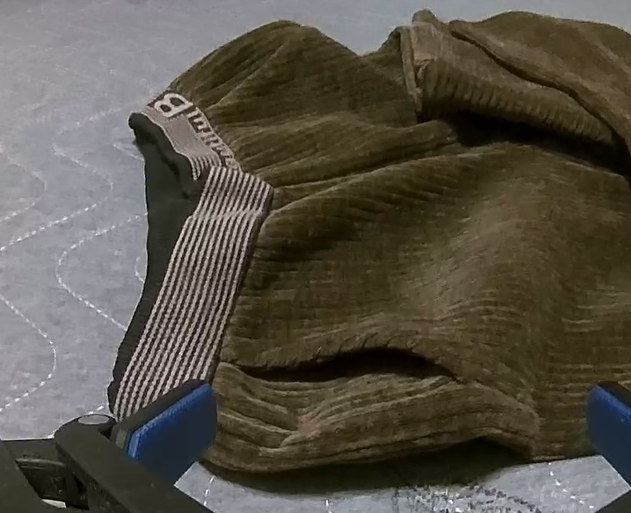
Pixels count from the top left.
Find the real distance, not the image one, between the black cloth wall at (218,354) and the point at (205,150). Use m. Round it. not in the image
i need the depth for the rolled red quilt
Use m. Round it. can't see any rolled red quilt
Distance from camera to the striped grey waistband: does it exceed 0.13 metres? yep
